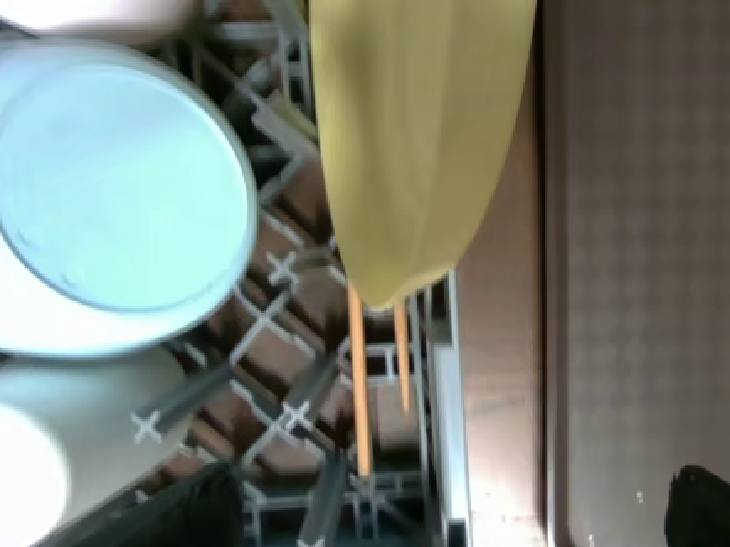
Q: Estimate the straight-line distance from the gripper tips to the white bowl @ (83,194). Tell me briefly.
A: The gap is 15.0 centimeters.
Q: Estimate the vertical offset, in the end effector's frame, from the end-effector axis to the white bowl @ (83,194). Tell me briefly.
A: Move the gripper 2.9 centimeters up.
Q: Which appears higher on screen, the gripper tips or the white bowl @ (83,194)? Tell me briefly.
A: In the photo, the white bowl @ (83,194) appears higher than the gripper tips.
